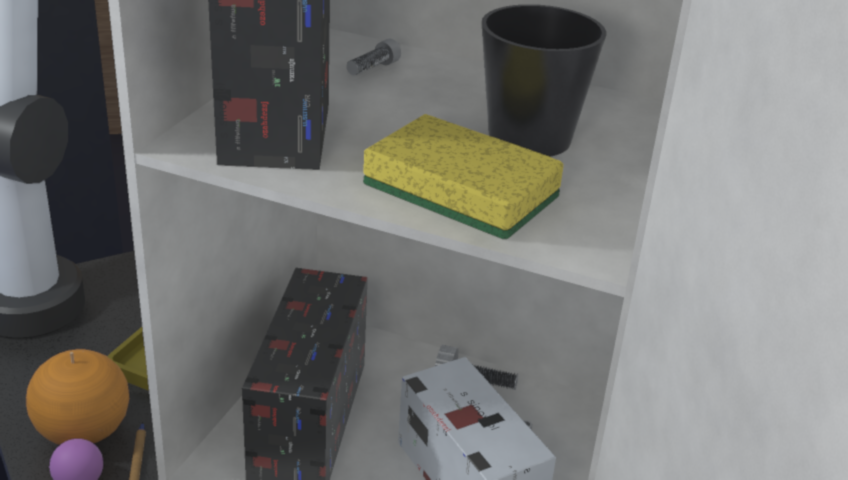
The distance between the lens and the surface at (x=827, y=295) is 38.2cm.
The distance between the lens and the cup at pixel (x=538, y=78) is 67.0cm.
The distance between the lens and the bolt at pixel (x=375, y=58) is 80.6cm.
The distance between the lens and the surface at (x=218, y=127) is 66.1cm.
